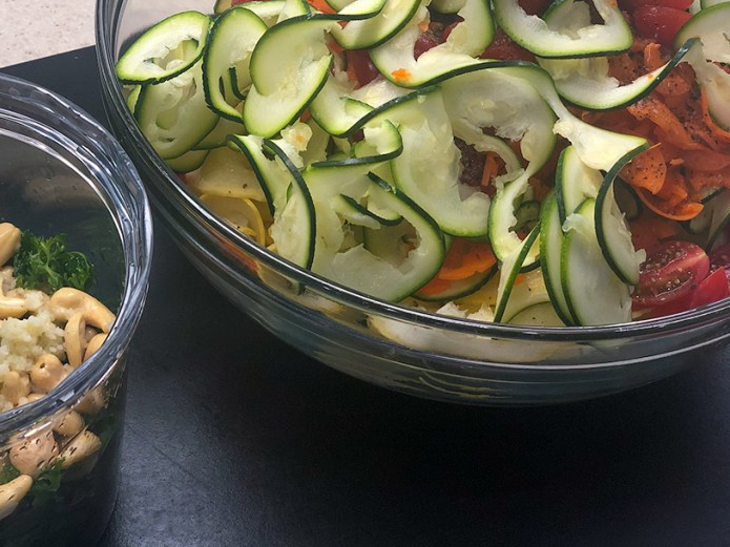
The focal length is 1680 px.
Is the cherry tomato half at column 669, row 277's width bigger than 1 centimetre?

Yes.

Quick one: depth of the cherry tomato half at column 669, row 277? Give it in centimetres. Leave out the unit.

45.2

